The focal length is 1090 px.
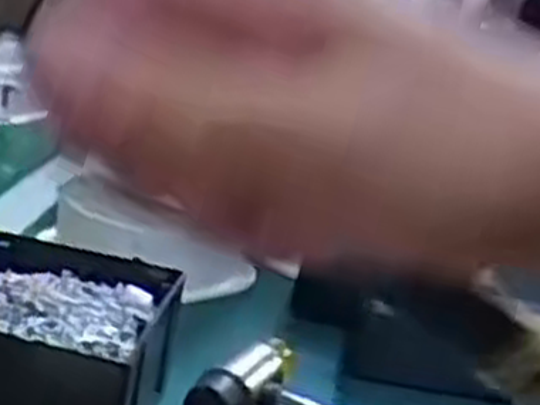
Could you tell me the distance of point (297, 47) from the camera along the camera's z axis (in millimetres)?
220

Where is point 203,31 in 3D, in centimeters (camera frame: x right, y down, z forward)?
(-1.3, -3.5, 22.3)

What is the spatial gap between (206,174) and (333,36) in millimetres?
40

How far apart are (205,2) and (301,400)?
1.283ft

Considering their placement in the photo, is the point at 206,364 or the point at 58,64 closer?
the point at 58,64

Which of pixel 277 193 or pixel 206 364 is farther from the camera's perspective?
pixel 206 364

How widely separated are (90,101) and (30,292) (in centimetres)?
33.3

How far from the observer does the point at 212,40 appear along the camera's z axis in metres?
0.223

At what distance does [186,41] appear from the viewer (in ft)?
0.732

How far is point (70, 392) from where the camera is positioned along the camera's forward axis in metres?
0.493

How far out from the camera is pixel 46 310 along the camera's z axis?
53.5 cm

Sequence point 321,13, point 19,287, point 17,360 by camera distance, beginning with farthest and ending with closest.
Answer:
1. point 19,287
2. point 17,360
3. point 321,13

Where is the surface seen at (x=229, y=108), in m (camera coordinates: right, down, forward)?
(-0.008, -0.019, 0.224)

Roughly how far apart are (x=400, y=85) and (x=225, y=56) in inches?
1.41

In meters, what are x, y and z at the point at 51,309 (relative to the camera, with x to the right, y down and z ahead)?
(-0.109, 0.053, 0.536)

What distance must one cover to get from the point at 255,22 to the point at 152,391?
39.6 centimetres

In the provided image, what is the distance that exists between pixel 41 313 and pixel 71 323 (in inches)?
0.62

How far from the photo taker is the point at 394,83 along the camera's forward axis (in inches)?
8.56

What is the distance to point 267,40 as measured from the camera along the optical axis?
0.732ft

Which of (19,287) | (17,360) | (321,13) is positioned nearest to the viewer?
(321,13)

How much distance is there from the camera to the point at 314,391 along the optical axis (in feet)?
1.919

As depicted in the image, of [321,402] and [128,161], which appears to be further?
[321,402]

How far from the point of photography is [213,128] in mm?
227
